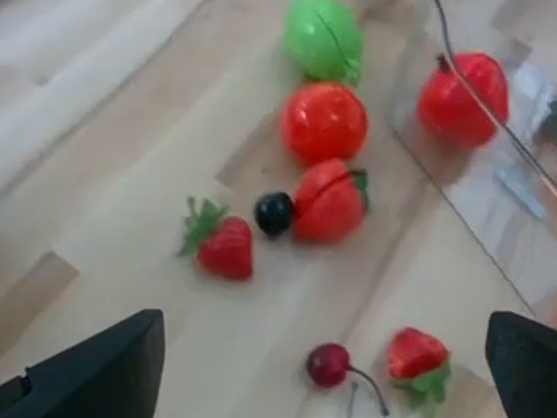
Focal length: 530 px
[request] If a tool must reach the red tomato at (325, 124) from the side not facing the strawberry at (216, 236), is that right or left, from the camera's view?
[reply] Right
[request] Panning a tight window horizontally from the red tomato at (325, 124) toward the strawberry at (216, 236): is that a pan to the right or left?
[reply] Left
